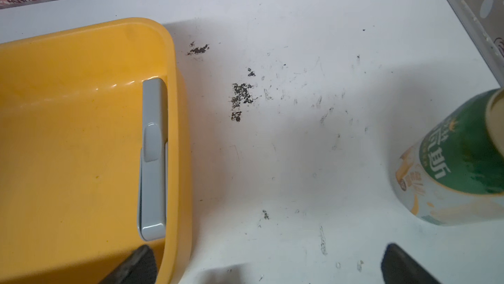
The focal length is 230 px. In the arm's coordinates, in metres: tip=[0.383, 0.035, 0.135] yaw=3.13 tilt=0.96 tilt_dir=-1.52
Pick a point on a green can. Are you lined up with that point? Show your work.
Green can: pixel (488, 155)
Spot straight below the gripper: (282, 256)
Offset right in the image ≈ 0.109 m
Offset up in the image ≈ 0.042 m
Image right, in the arm's axes = (cos(yaw), sin(yaw)) = (cos(3.13), sin(3.13)) = (-1.000, 0.012)
Image up, in the arm's axes = (-sin(yaw), cos(yaw)) = (-0.012, -1.000)
Move = offset right * image right + offset up * image up = 0.109 * (-1.000, 0.012) + 0.042 * (-0.012, -1.000) = (-0.110, -0.041) m
New position = tip + move = (0.383, 0.035) + (-0.110, -0.041) = (0.273, -0.006) m
Length of the move = sqrt((-0.110)^2 + (-0.041)^2) = 0.117 m
Lined up (within 0.02 m)? 0.117 >= 0.02, so no
